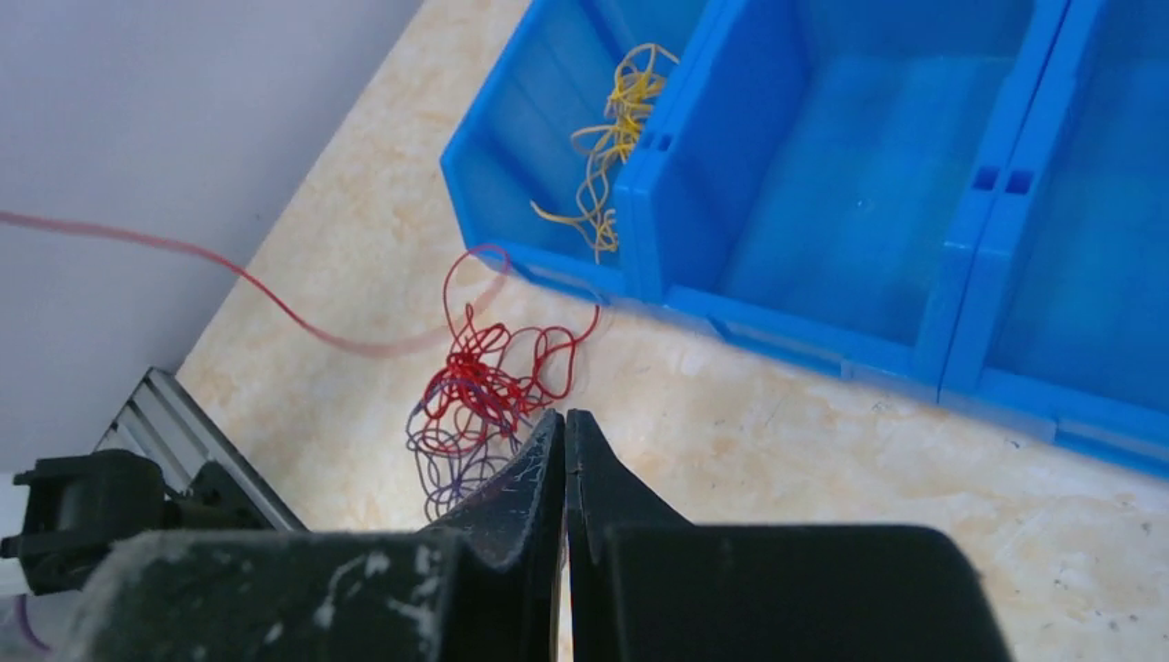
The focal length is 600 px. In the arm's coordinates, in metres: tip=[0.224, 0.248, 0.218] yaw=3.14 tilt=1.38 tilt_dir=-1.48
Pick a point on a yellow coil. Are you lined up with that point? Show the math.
Yellow coil: at (638, 86)
Spot straight below the gripper: (755, 541)
Error right in the picture ≈ -0.022 m
Error up in the picture ≈ 0.284 m
Picture right, in the arm's axes = (cos(yaw), sin(yaw)) = (cos(3.14), sin(3.14)) = (-1.000, 0.002)
Picture up, in the arm's axes = (-sin(yaw), cos(yaw)) = (-0.002, -1.000)
Move = error right × picture right + error up × picture up = -0.022 × (-1.000, 0.002) + 0.284 × (-0.002, -1.000) = (0.021, -0.284) m
Target = tip + move = (0.224, 0.248) + (0.021, -0.284) = (0.245, -0.036) m
Distance to move = √(0.021² + (-0.284)²) = 0.285 m
Lined up (within 0.02 m)? 0.285 ≥ 0.02, so no
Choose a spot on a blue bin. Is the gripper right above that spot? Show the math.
Blue bin: at (1085, 237)
Spot straight below the gripper: (755, 541)
Error right in the picture ≈ 0.186 m
Error up in the picture ≈ 0.130 m
Picture right, in the arm's axes = (cos(yaw), sin(yaw)) = (cos(3.14), sin(3.14)) = (-1.000, 0.002)
Picture up, in the arm's axes = (-sin(yaw), cos(yaw)) = (-0.002, -1.000)
Move = error right × picture right + error up × picture up = 0.186 × (-1.000, 0.002) + 0.130 × (-0.002, -1.000) = (-0.186, -0.130) m
Target = tip + move = (0.224, 0.248) + (-0.186, -0.130) = (0.038, 0.118) m
Distance to move = √((-0.186)² + (-0.130)²) = 0.227 m
Lined up (within 0.02 m)? 0.227 ≥ 0.02, so no
